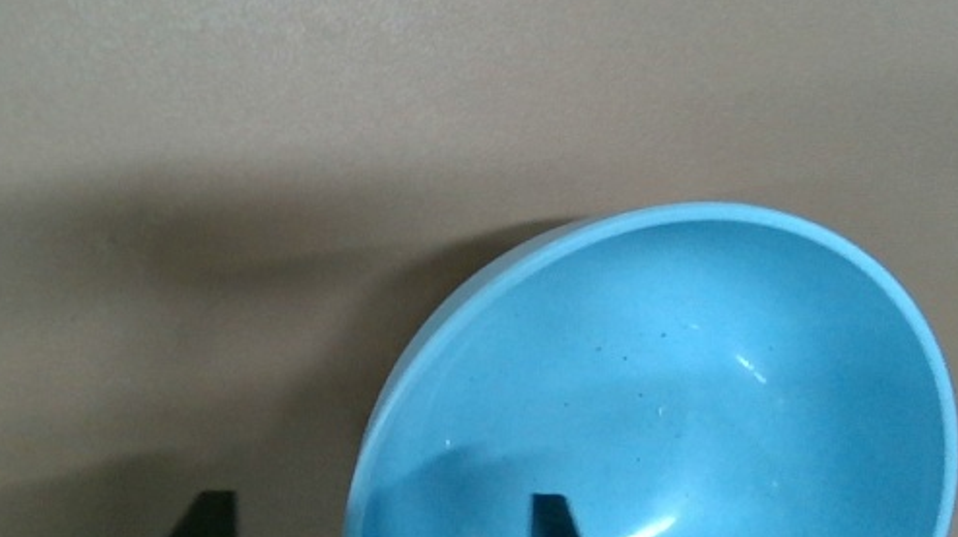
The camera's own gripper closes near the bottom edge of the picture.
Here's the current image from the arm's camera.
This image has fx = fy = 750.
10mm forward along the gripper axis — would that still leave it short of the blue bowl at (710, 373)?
Yes
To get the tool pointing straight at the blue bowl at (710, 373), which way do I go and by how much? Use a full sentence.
Move 82mm right and 27mm up to align with the blue bowl at (710, 373).
